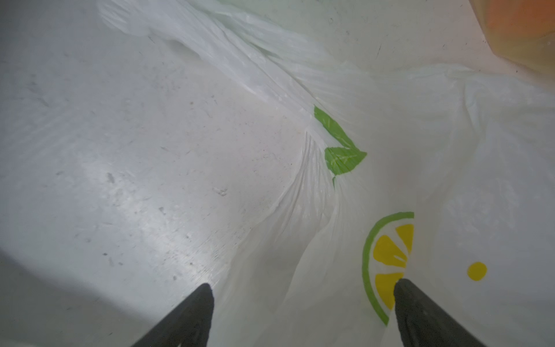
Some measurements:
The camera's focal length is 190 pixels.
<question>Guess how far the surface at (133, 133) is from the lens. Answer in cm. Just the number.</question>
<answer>12.2</answer>
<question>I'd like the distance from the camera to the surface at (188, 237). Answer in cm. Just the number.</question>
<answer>13.0</answer>
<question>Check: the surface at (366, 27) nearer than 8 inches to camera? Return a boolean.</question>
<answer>True</answer>
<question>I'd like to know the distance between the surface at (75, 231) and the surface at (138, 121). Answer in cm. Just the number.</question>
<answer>7.2</answer>
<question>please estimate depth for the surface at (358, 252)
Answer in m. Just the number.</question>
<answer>0.153</answer>
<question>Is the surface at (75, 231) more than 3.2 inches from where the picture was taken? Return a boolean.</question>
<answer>True</answer>
